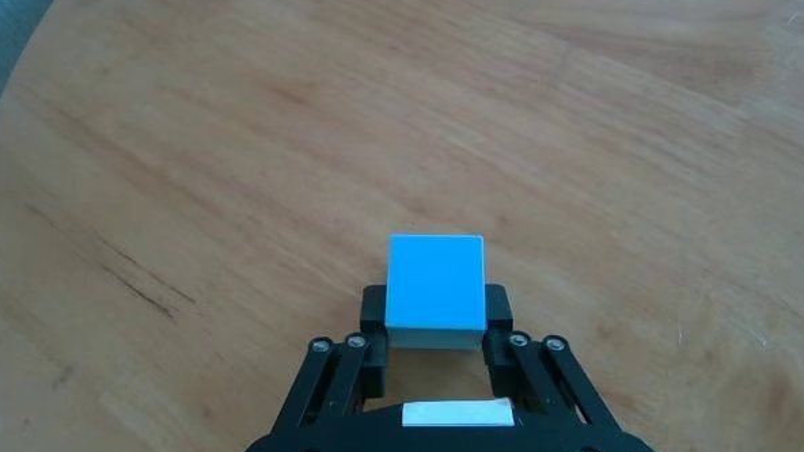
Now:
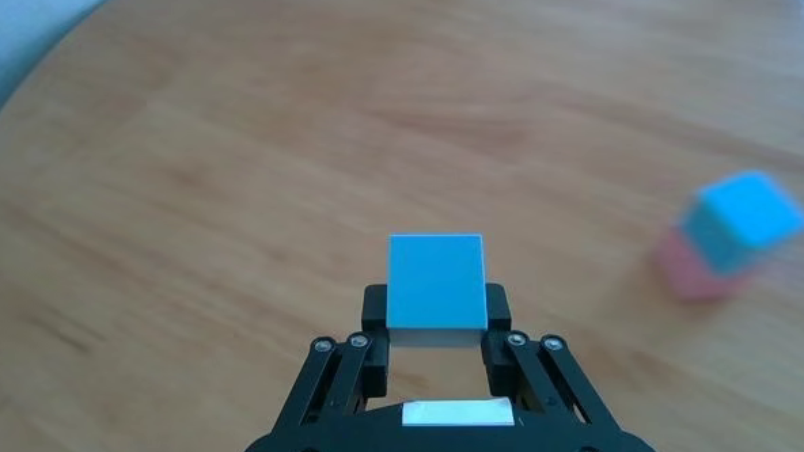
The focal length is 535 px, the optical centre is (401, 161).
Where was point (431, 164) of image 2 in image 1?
[622, 99]
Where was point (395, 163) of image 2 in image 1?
[572, 94]
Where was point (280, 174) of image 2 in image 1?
[415, 98]
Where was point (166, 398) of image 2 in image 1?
[275, 391]
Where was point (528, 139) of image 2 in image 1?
[759, 73]
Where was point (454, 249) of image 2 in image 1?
moved
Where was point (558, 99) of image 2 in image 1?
[797, 21]
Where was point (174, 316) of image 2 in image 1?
[282, 279]
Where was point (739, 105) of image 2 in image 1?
out of view
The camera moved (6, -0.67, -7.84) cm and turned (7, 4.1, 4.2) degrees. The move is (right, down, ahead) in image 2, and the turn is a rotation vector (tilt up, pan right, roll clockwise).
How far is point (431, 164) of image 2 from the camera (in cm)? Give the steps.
Match in image 1: (622, 99)
Lens distortion: small
Without the rotation = (622, 99) rotated by (-7, -4.1, -4.2) degrees = (574, 151)
Parallax in x = 574 - 431 = 143 px
Pixels from centre = 574 - 401 = 173 px
Depth = (focal length × move right - pixels from centre × move ahead) / parallax = (535 × 6 - 173 × (-7.84)) / 143 = (3210 - (-1356.32)) / 143 = 4566.32 / 143 = 31.9 cm
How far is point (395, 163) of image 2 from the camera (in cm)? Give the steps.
Match in image 1: (572, 94)
Lens distortion: small
Without the rotation = (572, 94) rotated by (-7, -4.1, -4.2) degrees = (527, 150)
Parallax in x = 527 - 395 = 132 px
Pixels from centre = 527 - 401 = 126 px
Depth = (focal length × move right - pixels from centre × move ahead) / parallax = (535 × 6 - 126 × (-7.84)) / 132 = (3210 - (-987.84)) / 132 = 4197.84 / 132 = 31.8 cm
